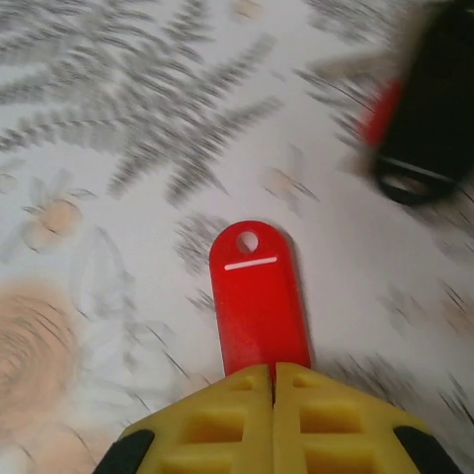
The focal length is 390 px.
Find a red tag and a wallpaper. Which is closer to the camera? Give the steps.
Red tag: at (252, 271), depth ≈ 10.2 cm
Wallpaper: at (120, 128), depth ≈ 12.7 cm
Compare the depths: 10.2 < 12.7
Answer: red tag
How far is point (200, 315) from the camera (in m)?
0.105
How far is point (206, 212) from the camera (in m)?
0.115
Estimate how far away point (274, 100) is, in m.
0.128
